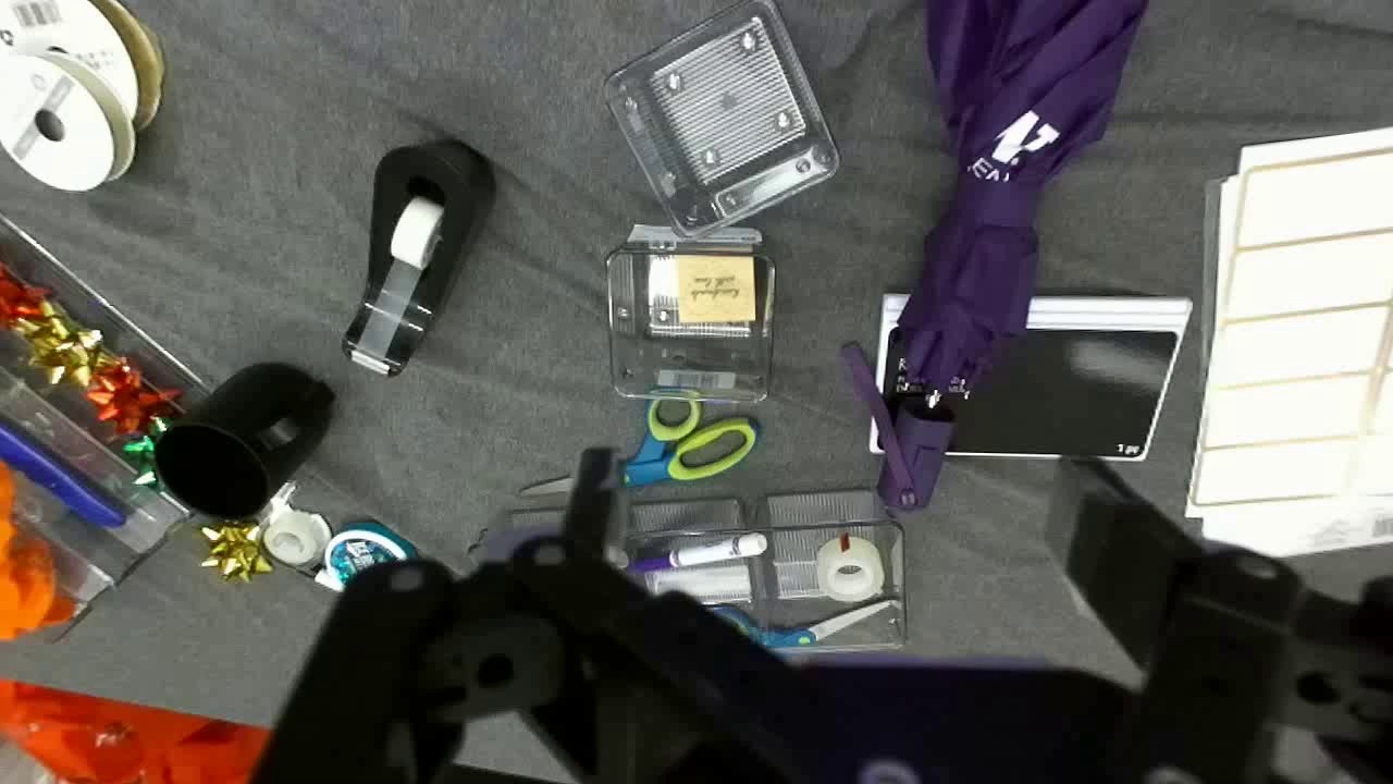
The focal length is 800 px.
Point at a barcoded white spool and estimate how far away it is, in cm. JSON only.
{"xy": [65, 126], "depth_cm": 49.7}
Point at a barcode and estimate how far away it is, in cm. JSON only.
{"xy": [683, 379], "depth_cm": 51.7}
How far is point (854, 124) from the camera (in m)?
0.482
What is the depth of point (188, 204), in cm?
55.5
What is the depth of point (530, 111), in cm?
49.8
